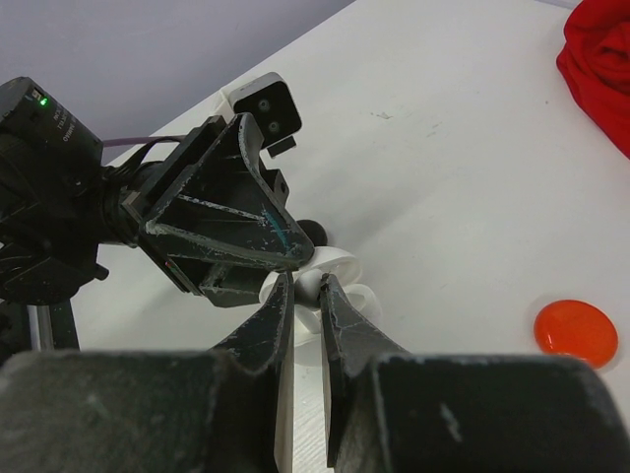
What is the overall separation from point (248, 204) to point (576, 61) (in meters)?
0.391

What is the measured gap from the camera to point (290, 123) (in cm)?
27.8

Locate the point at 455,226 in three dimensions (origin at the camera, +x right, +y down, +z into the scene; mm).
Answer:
(129, -11, 352)

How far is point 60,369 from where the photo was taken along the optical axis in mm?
33

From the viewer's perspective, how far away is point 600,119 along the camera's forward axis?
356 millimetres

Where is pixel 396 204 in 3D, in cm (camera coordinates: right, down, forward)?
(8.1, -3.3, 38.5)

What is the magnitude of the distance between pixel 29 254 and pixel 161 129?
39.7 cm

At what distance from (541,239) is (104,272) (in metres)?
0.352

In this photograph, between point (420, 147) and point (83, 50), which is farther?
point (83, 50)

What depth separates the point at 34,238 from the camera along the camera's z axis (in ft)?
0.802

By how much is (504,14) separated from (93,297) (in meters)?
0.625

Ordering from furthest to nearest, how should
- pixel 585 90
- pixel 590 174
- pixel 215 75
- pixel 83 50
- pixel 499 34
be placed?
pixel 215 75
pixel 83 50
pixel 499 34
pixel 585 90
pixel 590 174

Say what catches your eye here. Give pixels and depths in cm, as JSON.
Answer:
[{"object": "small white earbud", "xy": [308, 289], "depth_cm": 15.5}, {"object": "orange-red disc", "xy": [576, 328], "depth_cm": 26.0}]

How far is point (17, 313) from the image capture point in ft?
1.463

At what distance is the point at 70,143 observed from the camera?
0.218 metres

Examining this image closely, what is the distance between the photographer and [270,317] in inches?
3.87

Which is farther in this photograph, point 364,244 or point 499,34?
point 499,34

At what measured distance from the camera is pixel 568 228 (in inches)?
12.56
